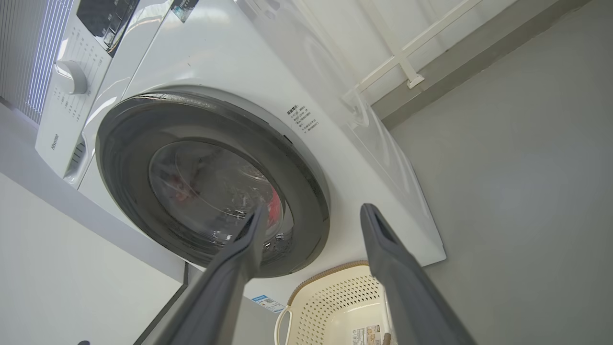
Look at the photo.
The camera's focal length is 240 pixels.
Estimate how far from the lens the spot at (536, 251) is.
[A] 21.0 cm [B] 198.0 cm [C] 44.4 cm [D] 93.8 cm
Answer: [C]
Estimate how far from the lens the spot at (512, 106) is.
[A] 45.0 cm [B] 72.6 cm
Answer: [B]
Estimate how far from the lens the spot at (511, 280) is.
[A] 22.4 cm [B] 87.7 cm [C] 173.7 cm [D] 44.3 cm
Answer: [D]
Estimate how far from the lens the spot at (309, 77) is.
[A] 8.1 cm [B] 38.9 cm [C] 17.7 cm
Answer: [B]
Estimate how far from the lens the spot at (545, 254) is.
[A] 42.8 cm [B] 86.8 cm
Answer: [A]
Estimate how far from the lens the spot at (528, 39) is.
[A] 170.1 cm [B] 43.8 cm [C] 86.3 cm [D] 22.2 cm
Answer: [C]
